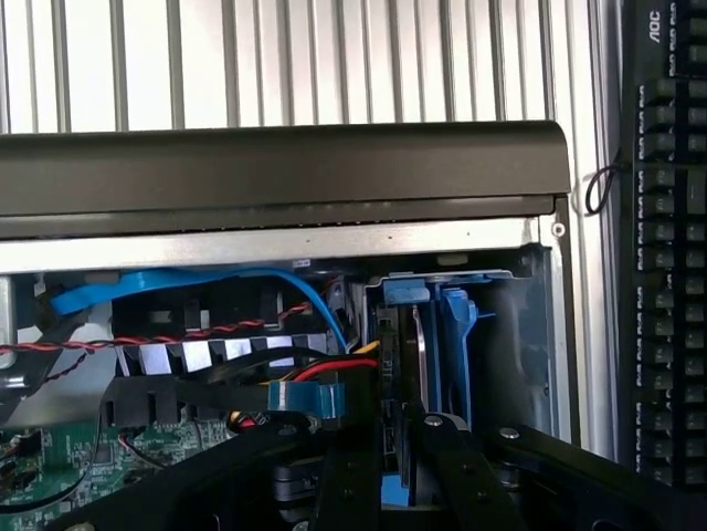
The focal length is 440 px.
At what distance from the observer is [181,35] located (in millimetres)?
320

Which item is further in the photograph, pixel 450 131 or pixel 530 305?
pixel 530 305

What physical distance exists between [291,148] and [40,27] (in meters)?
0.29

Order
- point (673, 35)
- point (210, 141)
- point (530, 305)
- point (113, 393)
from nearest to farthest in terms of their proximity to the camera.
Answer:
point (210, 141) < point (530, 305) < point (113, 393) < point (673, 35)

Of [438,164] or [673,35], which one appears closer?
[438,164]

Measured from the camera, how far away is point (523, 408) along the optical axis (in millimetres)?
195

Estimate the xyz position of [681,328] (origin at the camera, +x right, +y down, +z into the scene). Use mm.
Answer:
(238, 42, 311)

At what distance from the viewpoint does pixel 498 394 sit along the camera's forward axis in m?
0.21

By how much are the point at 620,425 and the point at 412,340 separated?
260mm

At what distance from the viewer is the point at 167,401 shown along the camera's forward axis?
0.22 metres

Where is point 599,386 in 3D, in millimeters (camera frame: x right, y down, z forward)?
(196, 93, 344)

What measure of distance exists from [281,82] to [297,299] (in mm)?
193

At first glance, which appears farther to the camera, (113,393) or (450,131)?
(113,393)

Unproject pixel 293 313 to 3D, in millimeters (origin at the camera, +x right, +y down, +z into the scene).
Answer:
(-30, 21, 216)

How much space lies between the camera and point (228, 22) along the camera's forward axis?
0.32m

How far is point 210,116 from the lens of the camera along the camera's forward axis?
0.32m

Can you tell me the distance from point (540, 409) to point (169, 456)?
24.3cm

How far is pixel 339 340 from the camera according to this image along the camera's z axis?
213 mm

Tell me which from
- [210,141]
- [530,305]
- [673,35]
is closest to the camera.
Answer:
[210,141]

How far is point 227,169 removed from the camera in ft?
0.48

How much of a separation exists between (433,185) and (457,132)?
0.075 ft

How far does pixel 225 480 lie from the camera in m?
0.08

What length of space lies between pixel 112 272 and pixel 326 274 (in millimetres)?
85
